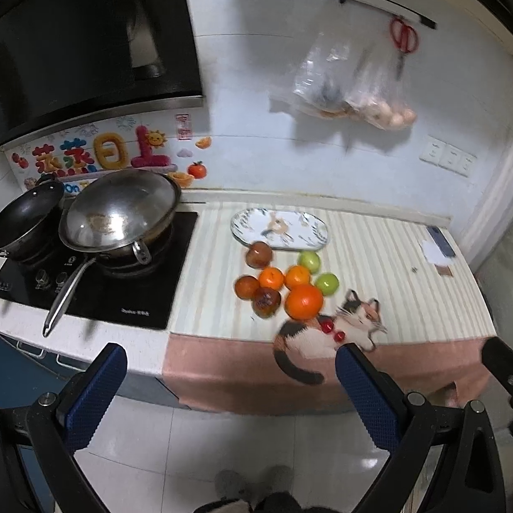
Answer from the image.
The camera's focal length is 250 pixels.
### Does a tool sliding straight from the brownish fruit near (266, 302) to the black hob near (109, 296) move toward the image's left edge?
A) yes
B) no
A) yes

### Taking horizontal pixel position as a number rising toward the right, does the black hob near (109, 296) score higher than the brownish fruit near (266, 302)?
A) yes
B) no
B) no

